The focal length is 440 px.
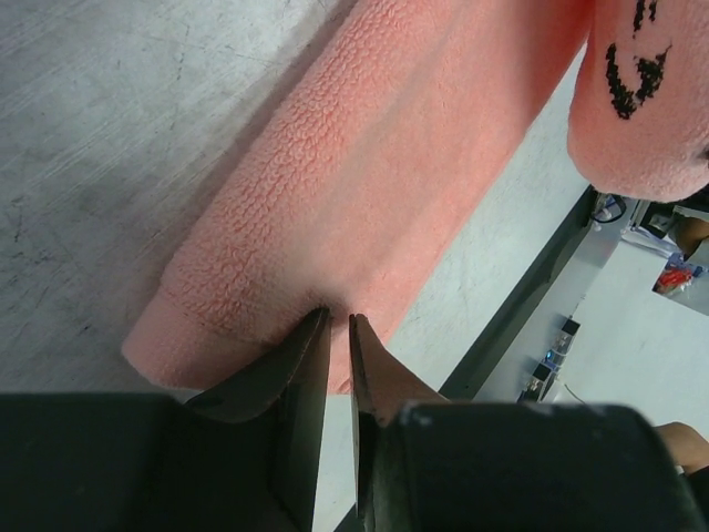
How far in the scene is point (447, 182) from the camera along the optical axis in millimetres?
171

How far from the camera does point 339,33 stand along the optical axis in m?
0.101

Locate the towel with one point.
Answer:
(366,177)

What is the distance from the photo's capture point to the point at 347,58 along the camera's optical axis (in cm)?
10.2

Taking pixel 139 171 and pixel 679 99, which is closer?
pixel 139 171

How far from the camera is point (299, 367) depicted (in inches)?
3.69

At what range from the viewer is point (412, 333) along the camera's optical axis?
0.233m

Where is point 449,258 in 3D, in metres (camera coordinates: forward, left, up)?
(0.226, -0.050, 0.006)

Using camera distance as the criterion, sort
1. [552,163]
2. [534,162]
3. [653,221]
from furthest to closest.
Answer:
[653,221], [552,163], [534,162]

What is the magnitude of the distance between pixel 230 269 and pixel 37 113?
0.050 m

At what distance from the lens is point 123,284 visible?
9.0 centimetres

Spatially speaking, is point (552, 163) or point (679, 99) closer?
point (679, 99)

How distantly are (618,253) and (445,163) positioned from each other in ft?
9.337

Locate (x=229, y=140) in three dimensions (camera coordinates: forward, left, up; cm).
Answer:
(9.4, 2.6, 2.8)

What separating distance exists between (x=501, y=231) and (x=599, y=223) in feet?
1.280

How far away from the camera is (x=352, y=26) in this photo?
101mm

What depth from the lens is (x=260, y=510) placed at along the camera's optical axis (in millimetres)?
65

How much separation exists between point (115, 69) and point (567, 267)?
576mm
